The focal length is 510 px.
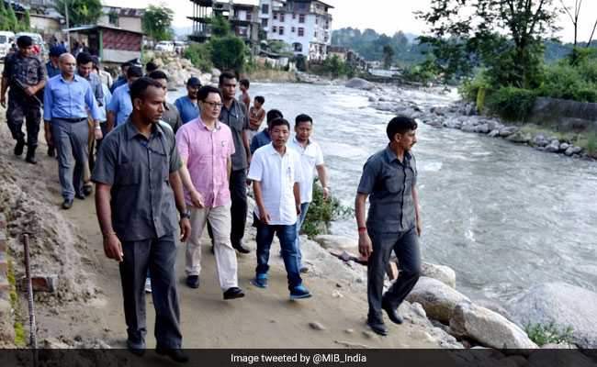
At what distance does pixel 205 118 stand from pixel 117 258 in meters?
1.70

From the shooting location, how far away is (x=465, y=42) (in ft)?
98.0

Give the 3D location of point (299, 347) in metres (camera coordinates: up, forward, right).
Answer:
(-1.26, 3.92, 0.01)

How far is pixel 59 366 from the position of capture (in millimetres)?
2803

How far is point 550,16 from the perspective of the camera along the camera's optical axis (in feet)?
90.3

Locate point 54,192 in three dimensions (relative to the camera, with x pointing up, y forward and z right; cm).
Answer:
(-11, 627, -301)

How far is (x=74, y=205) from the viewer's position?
236 inches

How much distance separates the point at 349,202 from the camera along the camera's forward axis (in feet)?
36.9

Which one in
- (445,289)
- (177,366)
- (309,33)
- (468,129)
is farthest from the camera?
(309,33)

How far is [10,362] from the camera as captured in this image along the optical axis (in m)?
2.64

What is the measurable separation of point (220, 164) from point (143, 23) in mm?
52482

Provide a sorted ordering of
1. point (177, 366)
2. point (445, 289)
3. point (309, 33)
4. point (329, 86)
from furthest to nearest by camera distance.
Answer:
point (309, 33)
point (329, 86)
point (445, 289)
point (177, 366)

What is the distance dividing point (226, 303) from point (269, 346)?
68 centimetres

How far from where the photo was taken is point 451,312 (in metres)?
5.43

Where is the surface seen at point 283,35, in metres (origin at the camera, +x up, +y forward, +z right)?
(20.81, 71.31, -2.13)

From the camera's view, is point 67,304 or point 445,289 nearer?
point 67,304

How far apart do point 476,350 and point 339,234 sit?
4749 millimetres

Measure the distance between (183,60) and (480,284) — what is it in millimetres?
41602

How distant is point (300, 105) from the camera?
101 ft

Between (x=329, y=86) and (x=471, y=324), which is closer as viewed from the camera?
(x=471, y=324)

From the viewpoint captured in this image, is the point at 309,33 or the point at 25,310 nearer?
the point at 25,310

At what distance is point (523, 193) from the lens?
13.4 meters

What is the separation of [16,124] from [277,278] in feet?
14.5
